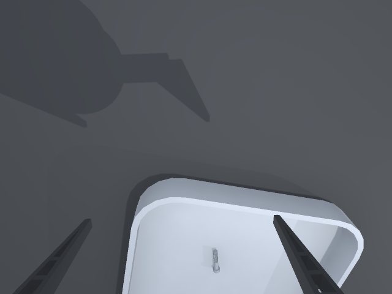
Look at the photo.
<question>How much up-down offset separates the bolt at (216, 262) from the TCP's approach line in the tool frame? Give it in centimeters.</question>
<answer>down: 13.2</answer>
<question>How much approach distance remains between the fingertips and the tray at (235, 237)? Give it in centimeters. Number only.</question>
<answer>11.3</answer>
<question>In this wrist-cam shot, should you move up or down to point straight at the tray at (235, 237)?</question>
<answer>down</answer>
<question>Is the bolt at (216, 262) further left than the gripper is?</question>
<answer>nope</answer>
<question>Should the hand be moved left or right to match up with the tray at (235, 237)?</question>
<answer>right</answer>
